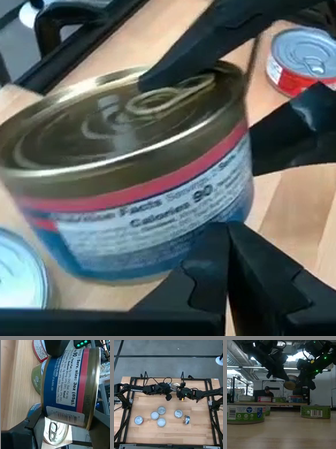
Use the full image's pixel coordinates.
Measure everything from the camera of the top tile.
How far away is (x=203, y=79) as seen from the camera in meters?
0.131

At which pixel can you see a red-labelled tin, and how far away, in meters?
[311, 57], 0.369 meters

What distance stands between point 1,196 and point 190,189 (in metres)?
0.192

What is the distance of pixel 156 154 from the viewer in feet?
0.289

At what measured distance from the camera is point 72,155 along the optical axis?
0.340 ft

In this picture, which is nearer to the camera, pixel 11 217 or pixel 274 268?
pixel 274 268

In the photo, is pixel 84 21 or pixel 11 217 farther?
pixel 84 21

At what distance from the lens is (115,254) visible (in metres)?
0.104

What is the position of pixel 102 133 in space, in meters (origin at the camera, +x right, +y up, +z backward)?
(-0.020, 0.010, -0.115)

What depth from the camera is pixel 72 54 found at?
386 millimetres

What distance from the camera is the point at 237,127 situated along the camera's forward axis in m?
0.101

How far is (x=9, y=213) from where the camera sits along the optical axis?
0.795 ft

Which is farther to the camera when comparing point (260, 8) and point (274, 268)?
point (260, 8)

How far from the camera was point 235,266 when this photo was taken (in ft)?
0.282

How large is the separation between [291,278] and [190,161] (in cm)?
3.7

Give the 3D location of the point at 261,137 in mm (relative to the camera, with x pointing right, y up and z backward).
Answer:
(40, 13, -157)

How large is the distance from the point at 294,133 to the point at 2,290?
153 millimetres

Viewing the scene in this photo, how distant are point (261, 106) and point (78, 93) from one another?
258 millimetres
